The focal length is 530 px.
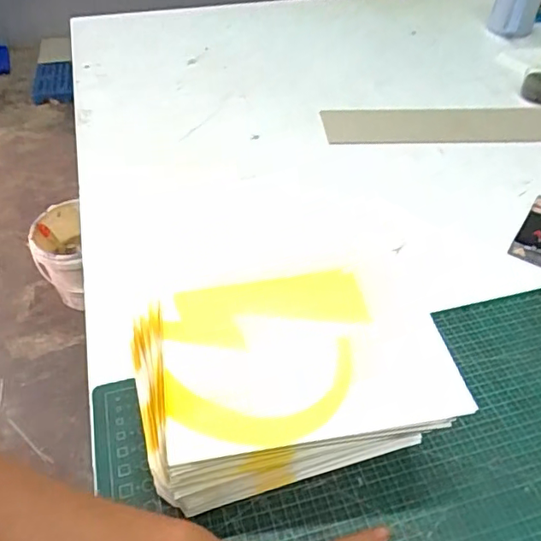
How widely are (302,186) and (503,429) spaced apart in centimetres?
43.5

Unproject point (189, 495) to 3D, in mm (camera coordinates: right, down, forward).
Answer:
(-51, 139, 329)

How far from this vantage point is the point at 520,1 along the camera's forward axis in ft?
2.922

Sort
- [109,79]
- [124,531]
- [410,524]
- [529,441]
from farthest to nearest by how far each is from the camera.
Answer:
[109,79] → [529,441] → [410,524] → [124,531]

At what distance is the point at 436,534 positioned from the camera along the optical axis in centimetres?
35.4

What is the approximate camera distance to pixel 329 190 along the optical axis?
74.3 cm

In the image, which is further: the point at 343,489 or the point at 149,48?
the point at 149,48

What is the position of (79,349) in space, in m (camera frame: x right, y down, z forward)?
(-0.472, 0.194, 1.294)

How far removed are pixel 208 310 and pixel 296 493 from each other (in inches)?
5.53

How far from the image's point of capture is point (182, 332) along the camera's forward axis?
1.183 feet

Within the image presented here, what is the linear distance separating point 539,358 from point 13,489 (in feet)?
1.348

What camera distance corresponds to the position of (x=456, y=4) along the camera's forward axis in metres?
1.003

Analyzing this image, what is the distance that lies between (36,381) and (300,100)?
91.9 centimetres

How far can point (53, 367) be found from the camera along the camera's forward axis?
4.120 ft

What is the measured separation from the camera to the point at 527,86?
0.784 metres

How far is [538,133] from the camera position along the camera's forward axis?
28.48 inches

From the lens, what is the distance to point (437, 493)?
37.4cm

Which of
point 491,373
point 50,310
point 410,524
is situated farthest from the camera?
point 50,310

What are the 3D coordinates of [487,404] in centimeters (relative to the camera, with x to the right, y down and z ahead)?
(17.2, 10.6, 42.6)

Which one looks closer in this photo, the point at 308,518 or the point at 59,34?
the point at 308,518

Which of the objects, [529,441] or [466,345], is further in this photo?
[466,345]

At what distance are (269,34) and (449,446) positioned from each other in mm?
760

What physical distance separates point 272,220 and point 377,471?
522 mm
